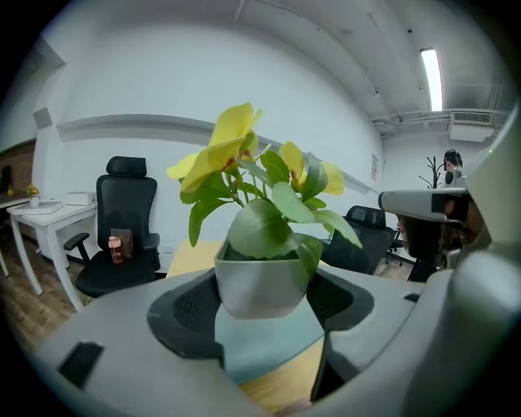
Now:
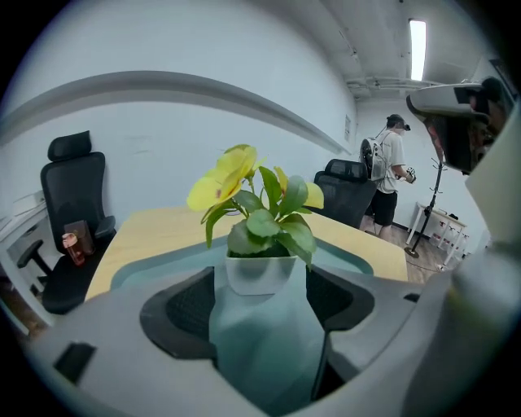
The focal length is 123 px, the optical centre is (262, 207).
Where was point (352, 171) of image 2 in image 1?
[372, 218]
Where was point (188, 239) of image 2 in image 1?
hidden
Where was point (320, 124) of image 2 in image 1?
[345, 166]
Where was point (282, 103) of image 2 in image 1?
[309, 151]
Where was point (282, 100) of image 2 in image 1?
[309, 148]
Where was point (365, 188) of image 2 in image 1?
[384, 235]
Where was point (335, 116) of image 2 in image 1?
[361, 156]
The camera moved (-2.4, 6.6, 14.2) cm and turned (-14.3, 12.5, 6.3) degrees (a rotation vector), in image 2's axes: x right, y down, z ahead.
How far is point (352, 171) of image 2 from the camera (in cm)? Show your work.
Same point in image 1: (372, 218)
Lens distortion: too large to triangulate
Depth ≈ 90.4 cm
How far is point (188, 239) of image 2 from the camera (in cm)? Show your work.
Same point in image 1: hidden, so can't triangulate
Depth ≈ 23.4 cm
